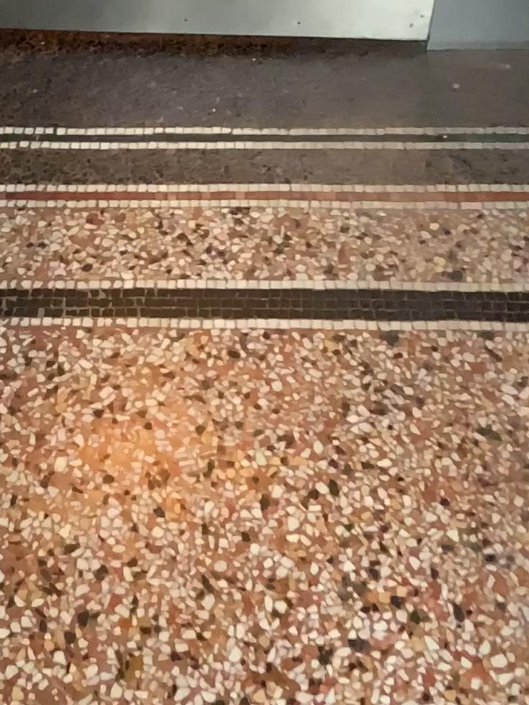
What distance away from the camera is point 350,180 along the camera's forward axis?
1794 millimetres

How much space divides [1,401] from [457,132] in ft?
2.83

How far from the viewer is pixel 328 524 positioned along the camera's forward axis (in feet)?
4.74

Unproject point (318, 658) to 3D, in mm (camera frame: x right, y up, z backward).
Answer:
(59, -342, -1349)

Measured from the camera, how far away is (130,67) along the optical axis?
1.94 metres

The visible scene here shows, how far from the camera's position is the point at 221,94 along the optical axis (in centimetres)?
191

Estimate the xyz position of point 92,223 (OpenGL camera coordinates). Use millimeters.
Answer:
(-262, 196, -1724)

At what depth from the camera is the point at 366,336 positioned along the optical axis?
161 centimetres

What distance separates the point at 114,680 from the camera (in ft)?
4.34

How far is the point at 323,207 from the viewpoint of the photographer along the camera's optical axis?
5.76ft

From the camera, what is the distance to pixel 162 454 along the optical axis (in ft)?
4.89

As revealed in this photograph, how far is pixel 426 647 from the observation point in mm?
1363

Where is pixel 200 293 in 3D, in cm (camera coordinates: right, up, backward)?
(-9, 9, -165)
